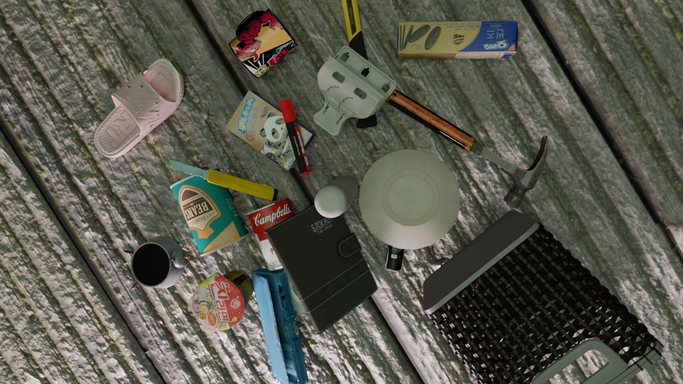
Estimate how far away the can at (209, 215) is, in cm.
94.2
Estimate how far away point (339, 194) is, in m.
0.817
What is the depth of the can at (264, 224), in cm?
93.6
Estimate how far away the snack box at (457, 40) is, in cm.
87.3
